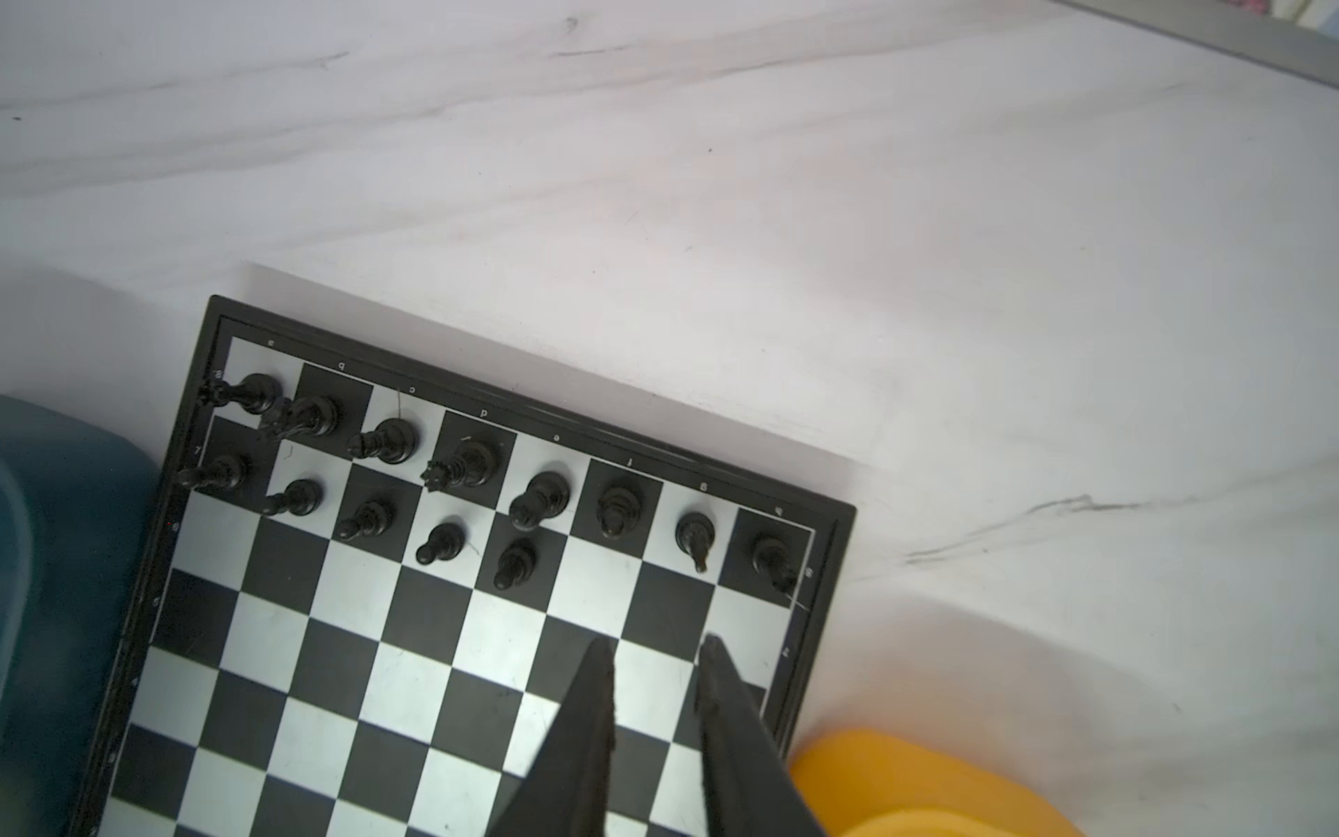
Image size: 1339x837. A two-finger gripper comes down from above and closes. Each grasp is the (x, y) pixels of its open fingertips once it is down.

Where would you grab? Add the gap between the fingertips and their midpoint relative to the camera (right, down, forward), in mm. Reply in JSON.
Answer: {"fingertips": [[656, 513], [735, 564]], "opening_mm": 41, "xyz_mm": [19, 60, 209]}

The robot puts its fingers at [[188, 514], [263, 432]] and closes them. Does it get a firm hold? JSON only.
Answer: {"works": true}

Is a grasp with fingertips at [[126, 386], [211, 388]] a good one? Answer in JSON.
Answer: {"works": false, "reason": "misses"}

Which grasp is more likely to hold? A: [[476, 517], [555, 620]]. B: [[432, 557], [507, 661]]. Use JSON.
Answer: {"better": "A", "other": "misses"}

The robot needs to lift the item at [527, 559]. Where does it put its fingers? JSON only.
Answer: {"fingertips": [[491, 591], [540, 538]]}

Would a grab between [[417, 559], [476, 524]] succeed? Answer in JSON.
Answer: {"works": true}

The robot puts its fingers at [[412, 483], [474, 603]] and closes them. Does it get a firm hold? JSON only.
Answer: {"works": true}

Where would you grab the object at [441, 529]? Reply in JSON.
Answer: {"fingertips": [[395, 566], [499, 521]]}

